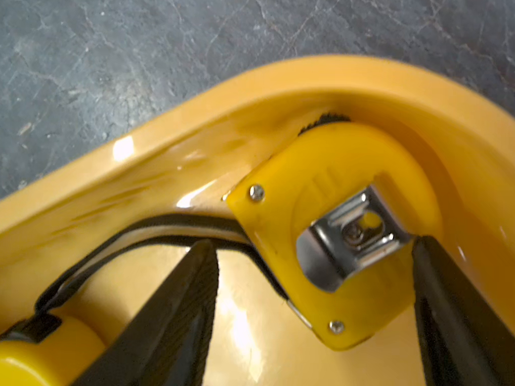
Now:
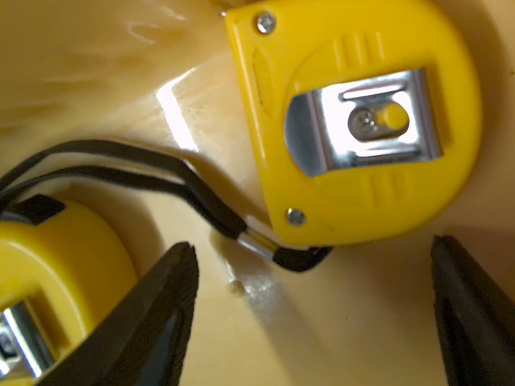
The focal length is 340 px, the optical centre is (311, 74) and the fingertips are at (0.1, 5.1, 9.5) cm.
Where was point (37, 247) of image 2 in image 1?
[37, 364]
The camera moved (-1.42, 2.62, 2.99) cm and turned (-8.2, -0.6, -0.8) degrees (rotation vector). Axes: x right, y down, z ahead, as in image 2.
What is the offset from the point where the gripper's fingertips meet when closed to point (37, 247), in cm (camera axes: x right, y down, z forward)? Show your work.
Same point in image 1: (37, 364)
Lens distortion: small, but non-square pixels can throw off triangulation
Depth ≈ 9.1 cm
Right of the camera ≈ -7.4 cm
Down from the camera ≈ 4.4 cm
Offset = (right, down, depth) - fingertips = (-7.4, 4.4, 9.1) - (0.1, 5.1, 9.5) = (-7.5, -0.7, -0.4) cm
Between the fingers? no
